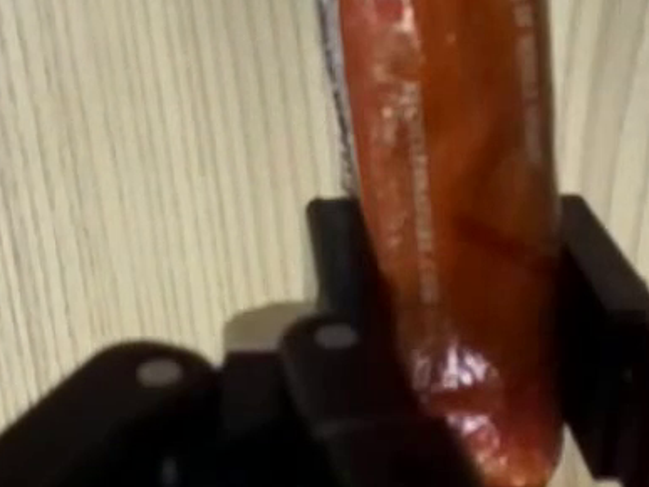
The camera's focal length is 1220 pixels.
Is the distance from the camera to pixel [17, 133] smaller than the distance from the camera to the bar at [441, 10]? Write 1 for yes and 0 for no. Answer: 0
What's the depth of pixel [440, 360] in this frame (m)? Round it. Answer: It's about 0.15m away.
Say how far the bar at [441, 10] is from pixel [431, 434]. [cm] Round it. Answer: Somewhere around 6cm.
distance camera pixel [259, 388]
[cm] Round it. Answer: It's about 13cm away.
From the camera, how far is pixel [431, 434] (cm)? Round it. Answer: About 10cm.
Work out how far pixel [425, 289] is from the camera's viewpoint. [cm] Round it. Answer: I'd estimate 15cm.
